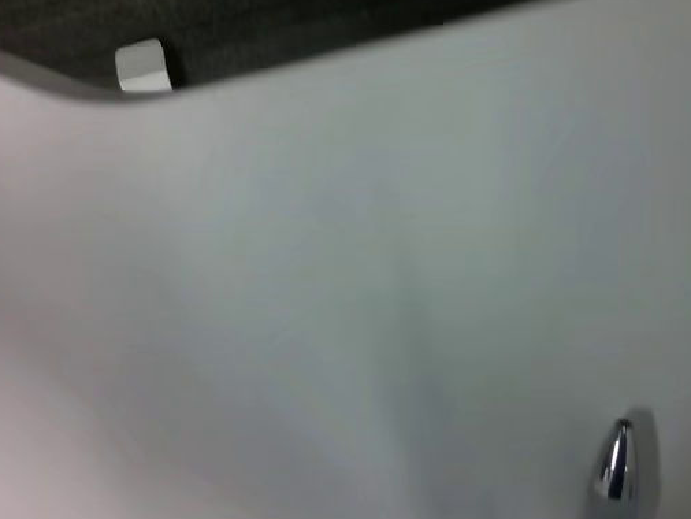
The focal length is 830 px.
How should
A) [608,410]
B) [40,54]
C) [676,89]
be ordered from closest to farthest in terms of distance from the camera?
1. [676,89]
2. [608,410]
3. [40,54]

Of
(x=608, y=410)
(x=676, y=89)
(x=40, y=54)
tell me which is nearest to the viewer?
(x=676, y=89)

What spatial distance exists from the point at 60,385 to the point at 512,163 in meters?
0.127

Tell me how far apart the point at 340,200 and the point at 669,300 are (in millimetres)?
74

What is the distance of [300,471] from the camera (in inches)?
8.30

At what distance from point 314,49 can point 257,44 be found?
68mm

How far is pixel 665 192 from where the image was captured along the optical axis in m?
0.172

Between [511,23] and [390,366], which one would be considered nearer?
[511,23]

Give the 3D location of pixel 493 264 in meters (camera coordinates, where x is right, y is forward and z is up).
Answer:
(0.033, 0.184, -0.001)

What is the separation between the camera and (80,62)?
40.14 inches

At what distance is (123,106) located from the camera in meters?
0.188

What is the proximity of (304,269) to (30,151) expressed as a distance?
69 millimetres

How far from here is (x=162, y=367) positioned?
0.208 metres

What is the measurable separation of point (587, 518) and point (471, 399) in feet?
0.133

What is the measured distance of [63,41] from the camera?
101.6 centimetres

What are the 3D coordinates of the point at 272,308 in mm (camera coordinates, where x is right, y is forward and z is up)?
(-17, 197, -12)

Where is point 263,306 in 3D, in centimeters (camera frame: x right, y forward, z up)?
(-1.9, 19.7, -1.1)

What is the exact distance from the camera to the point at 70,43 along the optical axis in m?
1.015

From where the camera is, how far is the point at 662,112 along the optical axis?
167 mm

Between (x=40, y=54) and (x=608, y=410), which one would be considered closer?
(x=608, y=410)

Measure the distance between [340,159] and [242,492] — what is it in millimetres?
92

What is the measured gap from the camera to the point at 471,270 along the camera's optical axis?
18.5 cm

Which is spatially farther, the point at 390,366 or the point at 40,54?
the point at 40,54
